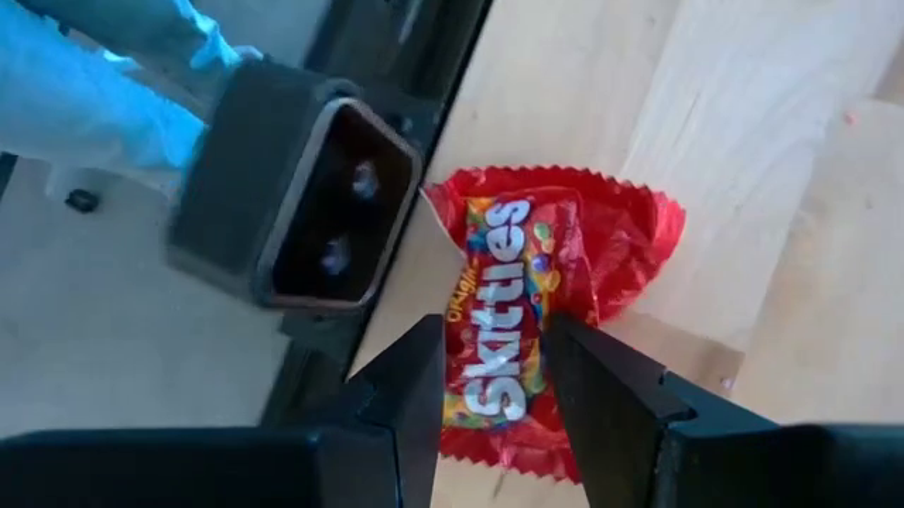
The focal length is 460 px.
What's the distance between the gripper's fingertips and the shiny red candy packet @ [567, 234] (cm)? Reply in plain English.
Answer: The shiny red candy packet @ [567, 234] lies roughly 2.7 cm from the fingertips.
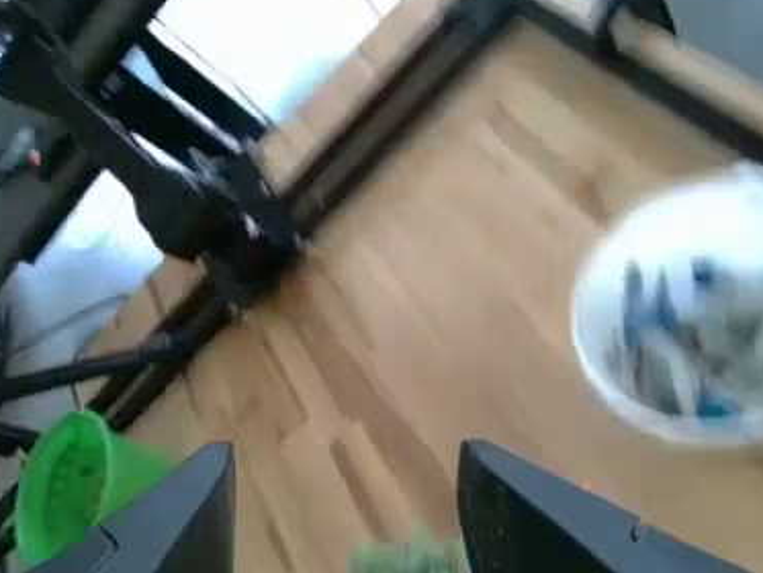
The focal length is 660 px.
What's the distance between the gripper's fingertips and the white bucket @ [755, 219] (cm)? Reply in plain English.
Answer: The white bucket @ [755, 219] lies roughly 38.9 cm from the fingertips.
